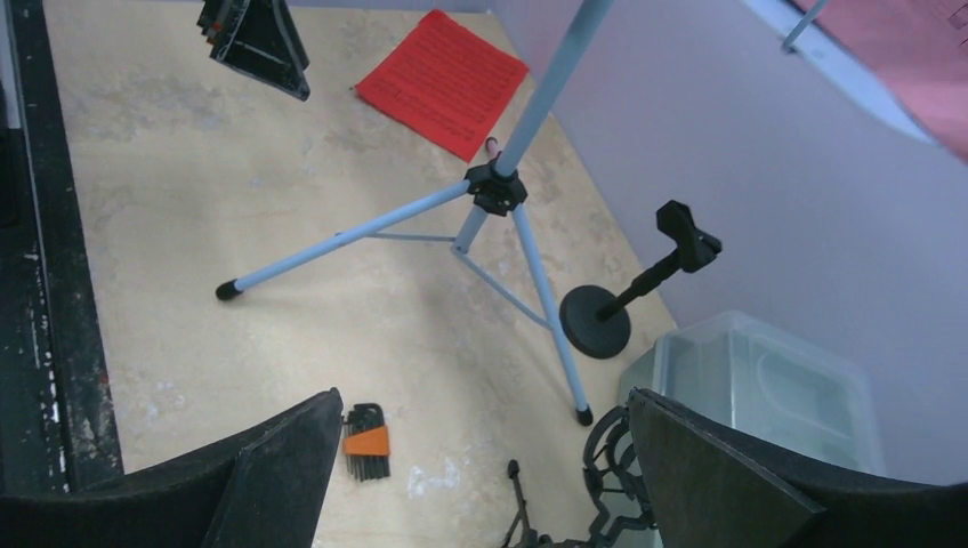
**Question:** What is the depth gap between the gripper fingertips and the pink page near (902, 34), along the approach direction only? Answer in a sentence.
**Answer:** The along-axis distance from the fingertips to the pink page near (902, 34) works out to 3.7 in.

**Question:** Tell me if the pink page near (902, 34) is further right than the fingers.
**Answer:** Yes.

